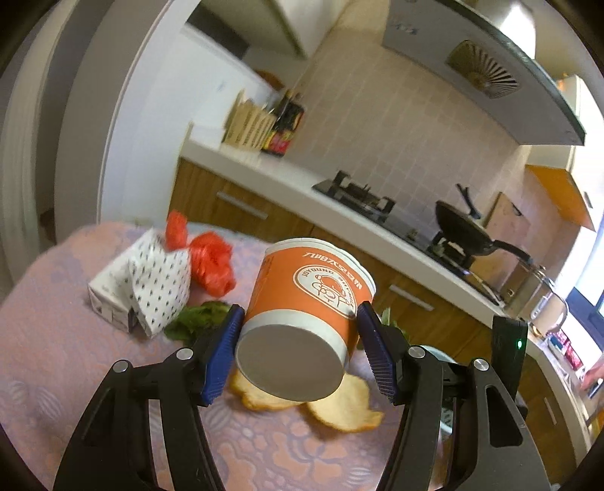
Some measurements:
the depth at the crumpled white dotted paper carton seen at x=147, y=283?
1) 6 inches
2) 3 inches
1
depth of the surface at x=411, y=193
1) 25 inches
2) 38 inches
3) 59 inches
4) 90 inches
2
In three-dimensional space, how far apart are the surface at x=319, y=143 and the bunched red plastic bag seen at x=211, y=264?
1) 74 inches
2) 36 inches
2
